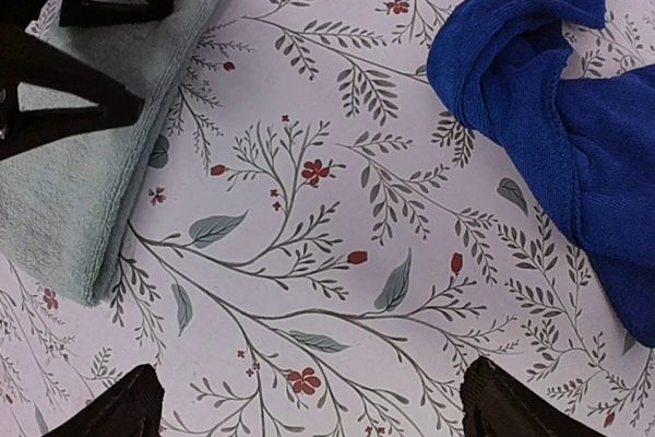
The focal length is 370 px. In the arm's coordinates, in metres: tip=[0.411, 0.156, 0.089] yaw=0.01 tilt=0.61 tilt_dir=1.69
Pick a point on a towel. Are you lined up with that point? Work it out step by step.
Towel: at (51, 204)
Spot straight below the gripper: (325, 330)
Error right in the picture ≈ -0.163 m
Error up in the picture ≈ 0.067 m
Picture right, in the arm's axes = (cos(yaw), sin(yaw)) = (cos(0.01), sin(0.01)) = (1.000, 0.010)
Picture up, in the arm's axes = (-sin(yaw), cos(yaw)) = (-0.010, 1.000)
Move = error right * picture right + error up * picture up = -0.163 * (1.000, 0.010) + 0.067 * (-0.010, 1.000) = (-0.164, 0.065) m
Goal = tip + move = (0.411, 0.156) + (-0.164, 0.065) = (0.247, 0.221) m
Distance to move = sqrt((-0.164)^2 + 0.065^2) = 0.176 m
Lined up (within 0.02 m)? 0.176 >= 0.02, so no
